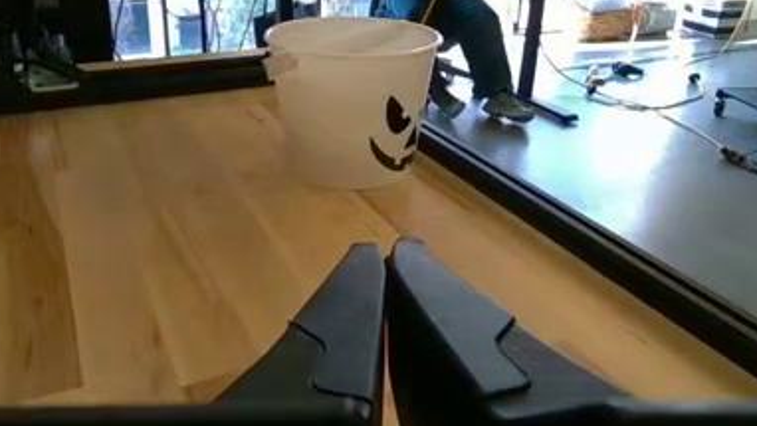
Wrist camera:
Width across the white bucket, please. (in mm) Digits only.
117
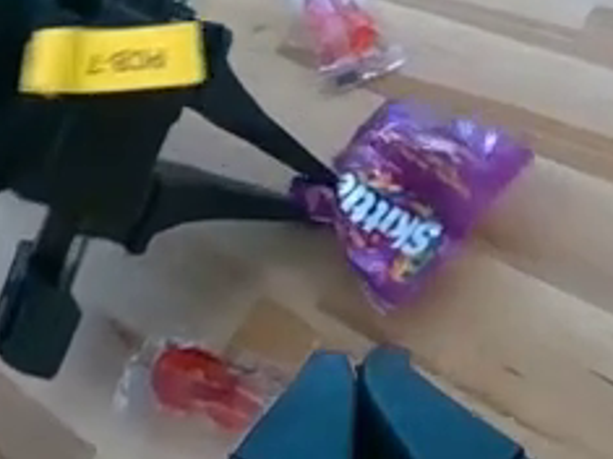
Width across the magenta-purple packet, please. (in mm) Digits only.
66
